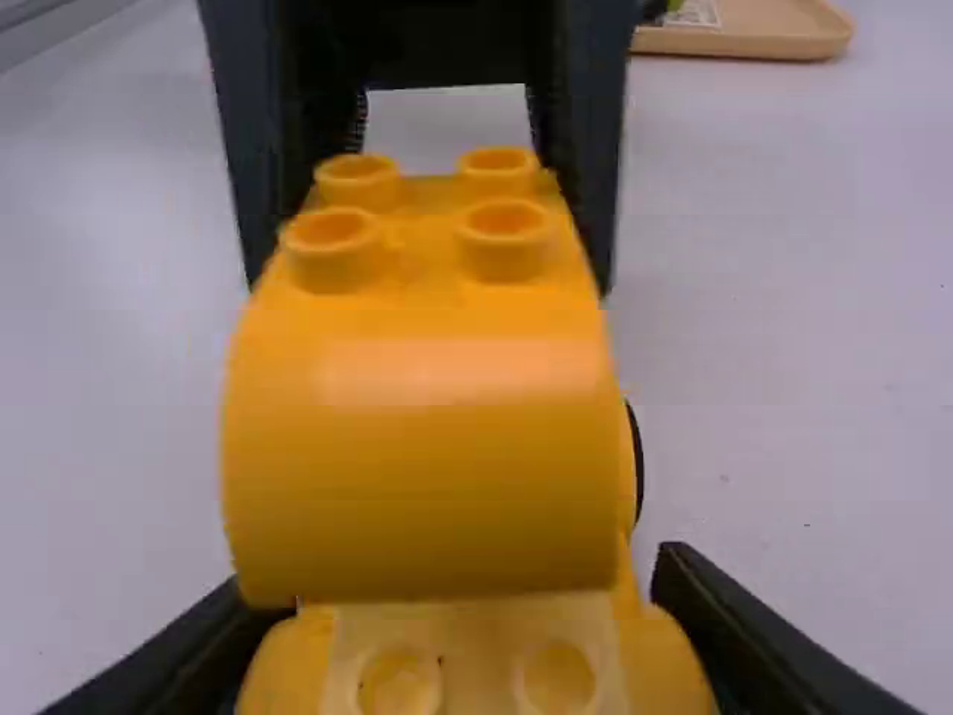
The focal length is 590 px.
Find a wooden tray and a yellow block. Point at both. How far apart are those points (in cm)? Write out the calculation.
Wooden tray: pixel (801, 30), depth ≈ 37.1 cm
Yellow block: pixel (422, 446), depth ≈ 4.7 cm
Offset in the image plane ≈ 30.6 cm
Depth offset = 37.1 - 4.7 = 32.4 cm
Straight-line distance = sqrt(offset in the image plane^2 + depth offset^2) = sqrt(30.6^2 + 32.4^2) = 44.6 cm
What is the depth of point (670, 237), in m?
0.201
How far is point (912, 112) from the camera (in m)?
0.285
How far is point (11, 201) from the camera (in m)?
0.220
